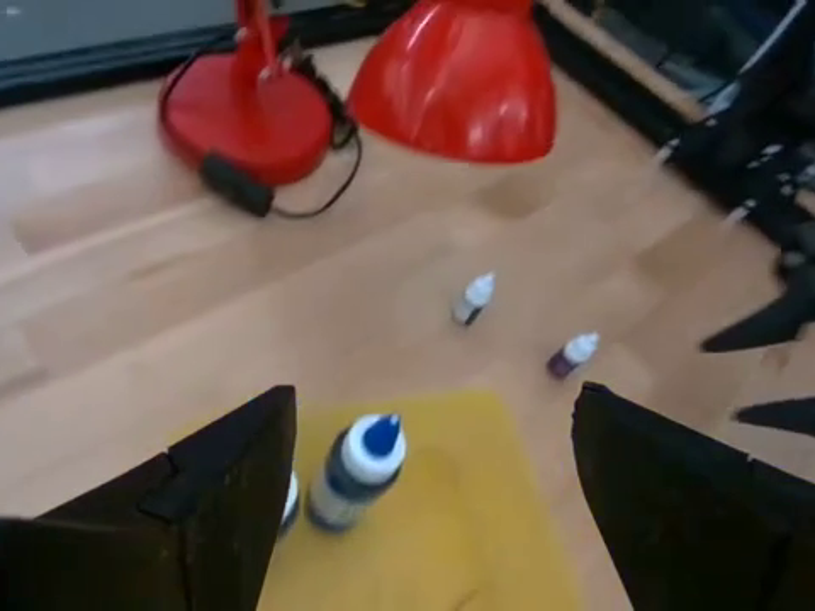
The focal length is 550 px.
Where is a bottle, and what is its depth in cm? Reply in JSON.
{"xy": [365, 459], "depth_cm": 24.1}
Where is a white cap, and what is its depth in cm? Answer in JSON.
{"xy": [581, 348], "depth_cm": 39.8}
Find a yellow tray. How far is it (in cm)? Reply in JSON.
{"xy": [449, 550], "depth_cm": 32.5}
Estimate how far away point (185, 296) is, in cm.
37.5
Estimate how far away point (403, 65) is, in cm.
28.5
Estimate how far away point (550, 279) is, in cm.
48.7
